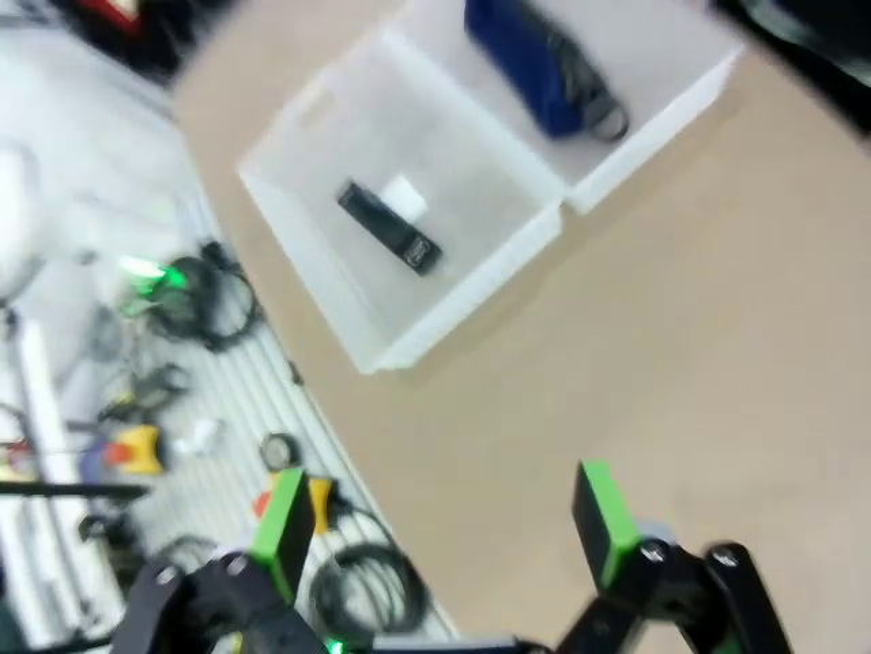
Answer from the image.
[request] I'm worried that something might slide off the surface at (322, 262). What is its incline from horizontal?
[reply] roughly 83 degrees
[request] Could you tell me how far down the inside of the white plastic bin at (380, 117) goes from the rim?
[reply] roughly 7.3 centimetres
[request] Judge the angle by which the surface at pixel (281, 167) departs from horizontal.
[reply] roughly 86 degrees
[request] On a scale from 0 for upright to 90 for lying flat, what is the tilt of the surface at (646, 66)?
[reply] roughly 89 degrees
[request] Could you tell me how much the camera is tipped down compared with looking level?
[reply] roughly 65 degrees
